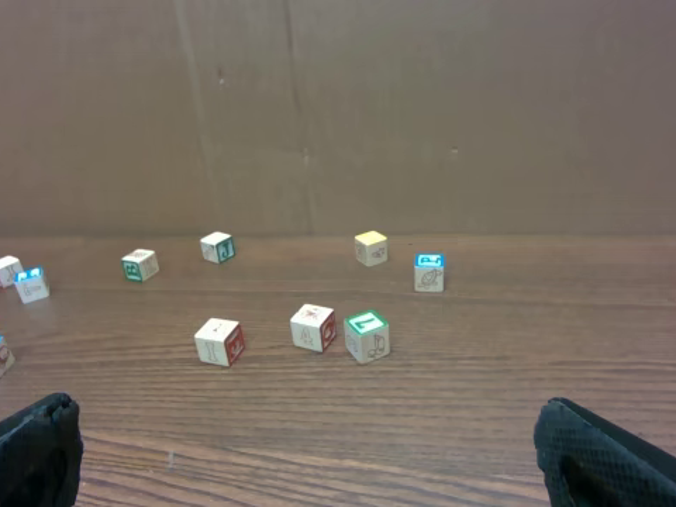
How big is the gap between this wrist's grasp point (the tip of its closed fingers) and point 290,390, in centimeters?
28.5

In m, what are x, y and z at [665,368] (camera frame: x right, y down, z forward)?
(0.251, 0.088, 0.360)

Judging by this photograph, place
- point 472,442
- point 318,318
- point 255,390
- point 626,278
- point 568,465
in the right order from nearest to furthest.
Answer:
point 568,465
point 472,442
point 255,390
point 318,318
point 626,278

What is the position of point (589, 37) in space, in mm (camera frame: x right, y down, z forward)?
(262, -226, 483)

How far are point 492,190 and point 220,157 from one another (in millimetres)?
360

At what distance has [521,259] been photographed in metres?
0.533

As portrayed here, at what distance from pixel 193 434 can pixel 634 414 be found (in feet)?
1.026

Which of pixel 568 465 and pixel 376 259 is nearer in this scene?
pixel 568 465

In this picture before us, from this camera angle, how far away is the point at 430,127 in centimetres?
55.2

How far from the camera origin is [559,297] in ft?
1.503

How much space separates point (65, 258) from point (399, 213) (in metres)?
0.483

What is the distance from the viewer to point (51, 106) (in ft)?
2.113

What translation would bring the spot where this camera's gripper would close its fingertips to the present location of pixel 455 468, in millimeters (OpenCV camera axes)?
(79, 102, 199)

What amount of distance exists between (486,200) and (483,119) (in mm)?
102

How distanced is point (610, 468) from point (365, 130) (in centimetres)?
52.6

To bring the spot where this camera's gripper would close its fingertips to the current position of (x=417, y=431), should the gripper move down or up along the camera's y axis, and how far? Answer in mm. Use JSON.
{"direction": "down", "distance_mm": 90}

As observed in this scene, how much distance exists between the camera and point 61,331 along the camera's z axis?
0.472 m

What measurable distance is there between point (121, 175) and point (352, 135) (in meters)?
0.358

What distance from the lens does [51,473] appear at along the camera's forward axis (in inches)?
3.23

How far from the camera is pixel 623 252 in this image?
53.1cm

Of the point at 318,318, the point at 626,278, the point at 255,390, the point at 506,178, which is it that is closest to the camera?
the point at 255,390

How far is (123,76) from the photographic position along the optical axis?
59.8cm

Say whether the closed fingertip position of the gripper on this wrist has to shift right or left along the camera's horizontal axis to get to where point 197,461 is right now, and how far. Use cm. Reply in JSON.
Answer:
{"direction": "left", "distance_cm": 9.3}

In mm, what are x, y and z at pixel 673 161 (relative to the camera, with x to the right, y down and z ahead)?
(376, -104, 524)

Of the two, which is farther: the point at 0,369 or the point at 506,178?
the point at 506,178

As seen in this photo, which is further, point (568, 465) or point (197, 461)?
point (197, 461)

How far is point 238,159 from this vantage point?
616mm
